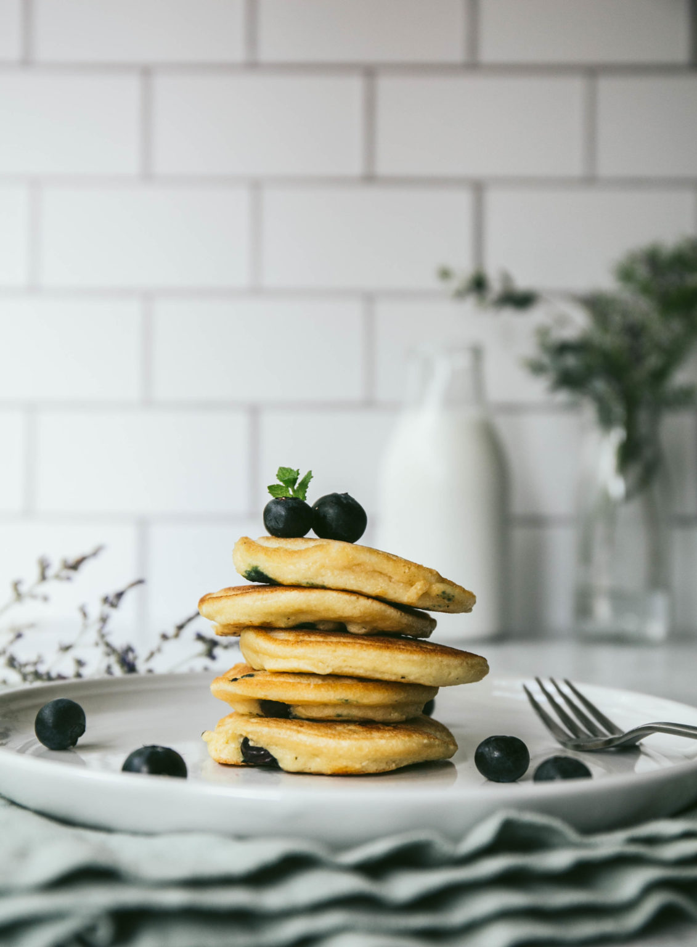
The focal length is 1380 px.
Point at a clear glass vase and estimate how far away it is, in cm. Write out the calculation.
Location: (622, 538)
Opposite edges: (622, 428), (622, 639)
Span in pixels = 639 - 428 = 211 px
True span ≈ 12.6 cm
Distance = focal length × true span / span in pixels = 1380 × 12.6 / 211 = 82.4 cm
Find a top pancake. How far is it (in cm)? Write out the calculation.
Location: (347, 572)
Opposite edges: (234, 549), (474, 597)
Span in pixels = √((474 - 234)² + (597 - 549)²) = 245 px
True span ≈ 8.0 cm
Distance = focal length × true span / span in pixels = 1380 × 8.0 / 245 = 45.1 cm
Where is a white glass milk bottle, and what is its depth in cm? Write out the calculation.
Location: (447, 487)
Opposite edges: (433, 351), (464, 637)
Span in pixels = √((464 - 433)² + (637 - 351)²) = 288 px
True span ≈ 16.8 cm
Distance = focal length × true span / span in pixels = 1380 × 16.8 / 288 = 80.5 cm
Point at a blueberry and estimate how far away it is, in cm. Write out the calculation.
Location: (155, 761)
Opposite edges: (126, 759), (185, 764)
Span in pixels = √((185 - 126)² + (764 - 759)²) = 59 px
True span ≈ 1.8 cm
Distance = focal length × true span / span in pixels = 1380 × 1.8 / 59 = 42.1 cm
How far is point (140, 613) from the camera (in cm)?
90.5
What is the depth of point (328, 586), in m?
0.445
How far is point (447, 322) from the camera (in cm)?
90.2
